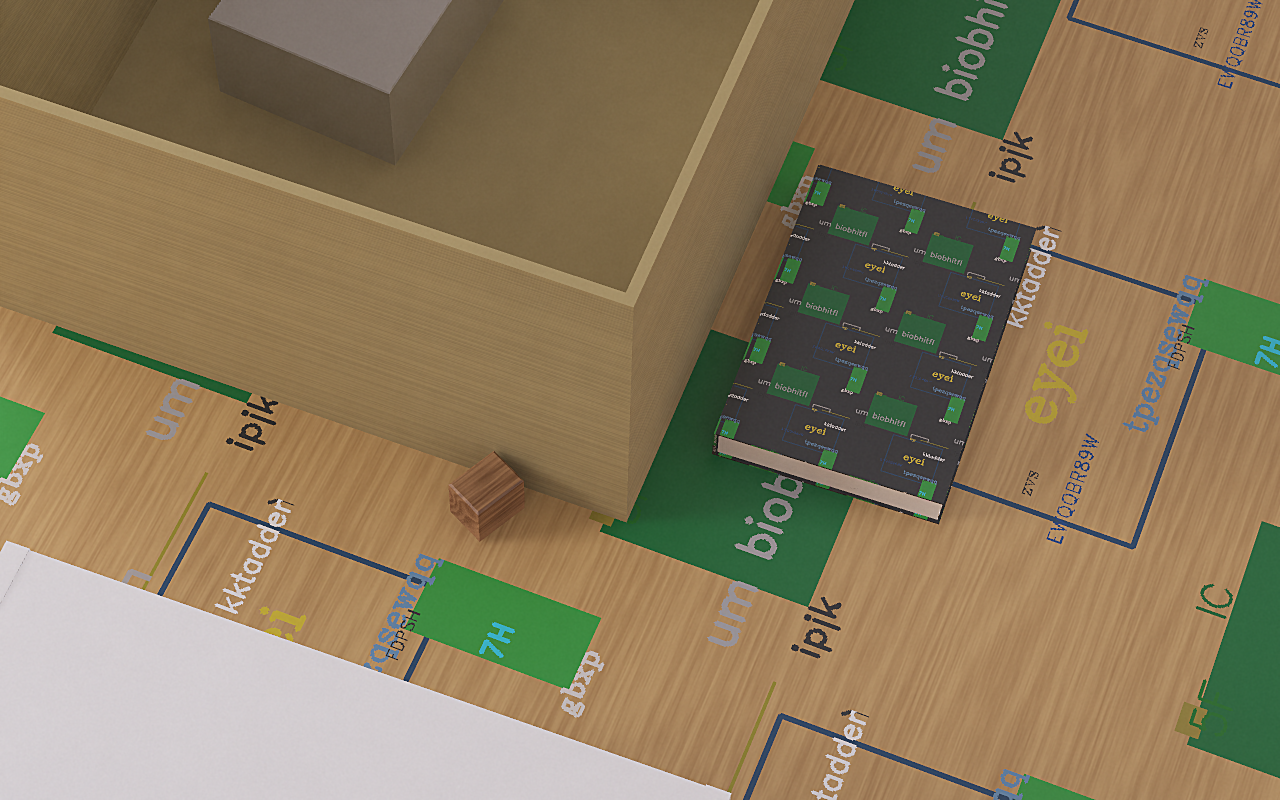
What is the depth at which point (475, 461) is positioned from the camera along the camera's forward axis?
5.478ft

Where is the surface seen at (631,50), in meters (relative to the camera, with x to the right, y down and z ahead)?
(-0.005, -0.211, 1.825)

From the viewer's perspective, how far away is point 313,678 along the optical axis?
132.7 cm

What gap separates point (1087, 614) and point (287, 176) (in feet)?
1.737

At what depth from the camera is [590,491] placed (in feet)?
5.410

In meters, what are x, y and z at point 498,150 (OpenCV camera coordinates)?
(-0.083, -0.147, 1.786)

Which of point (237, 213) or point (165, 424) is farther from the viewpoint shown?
point (165, 424)

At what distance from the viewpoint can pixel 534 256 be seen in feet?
5.735

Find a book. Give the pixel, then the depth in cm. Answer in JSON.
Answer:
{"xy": [875, 343], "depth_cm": 169.8}

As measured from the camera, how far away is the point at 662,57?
182.3 cm

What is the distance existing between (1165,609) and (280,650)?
21.29 inches

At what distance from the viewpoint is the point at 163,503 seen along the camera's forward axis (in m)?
1.664

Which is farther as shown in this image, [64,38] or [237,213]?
[64,38]

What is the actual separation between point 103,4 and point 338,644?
414 mm

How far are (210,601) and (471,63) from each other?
1.261 feet

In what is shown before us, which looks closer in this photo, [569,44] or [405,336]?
[405,336]

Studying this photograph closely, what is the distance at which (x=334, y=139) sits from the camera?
1786 millimetres

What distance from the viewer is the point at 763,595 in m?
1.642
